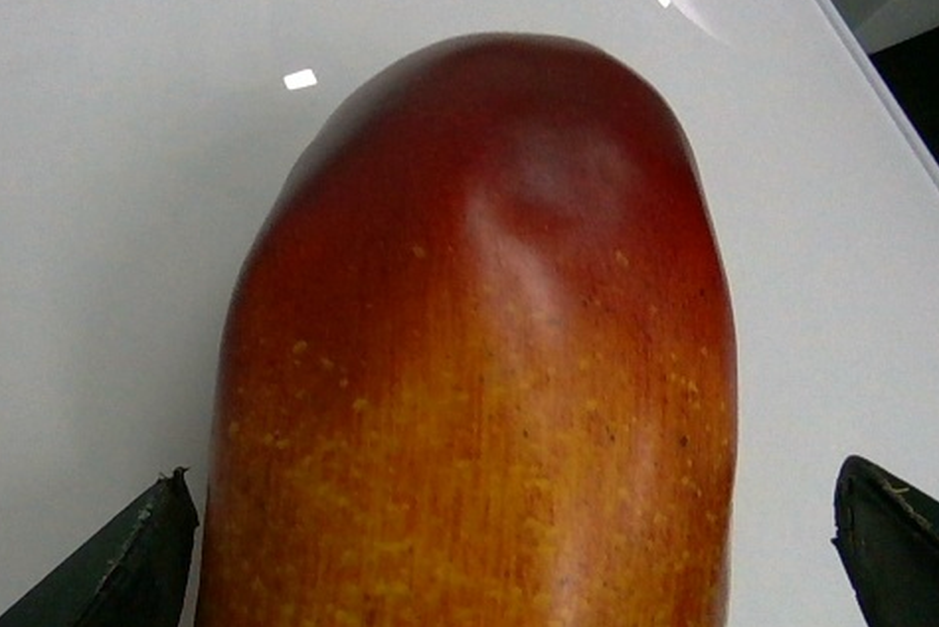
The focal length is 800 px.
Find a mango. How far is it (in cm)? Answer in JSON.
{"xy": [479, 446], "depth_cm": 6.8}
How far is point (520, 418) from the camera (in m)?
0.070
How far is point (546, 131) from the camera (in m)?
0.079
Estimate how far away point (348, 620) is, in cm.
6.8
